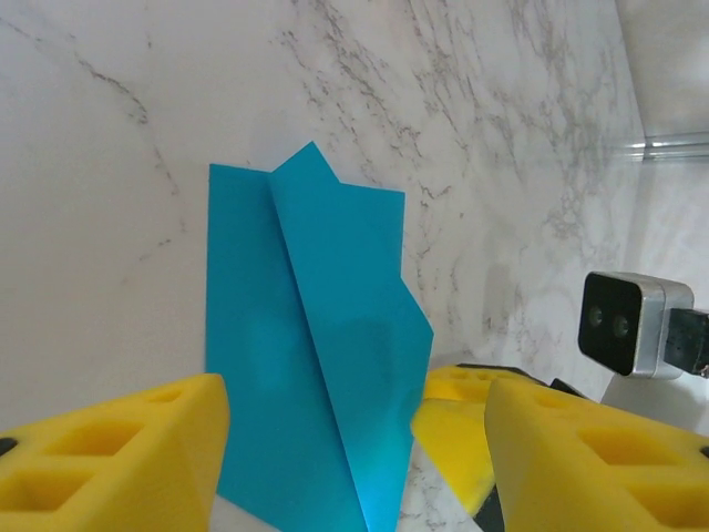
Along the gripper's forward direction, how far do the fingertips have left to the blue paper at pixel [370, 331] (centimetres)?
Along where the gripper points, the separation between its tips and the blue paper at pixel [370, 331] is 6.8 centimetres.
How far is the blue paper at pixel [370, 331] displaced sideways from the gripper fingers (centimetres)?
Lining my fingers up with the blue paper at pixel [370, 331] takes a sideways move of 0.5 centimetres to the right.
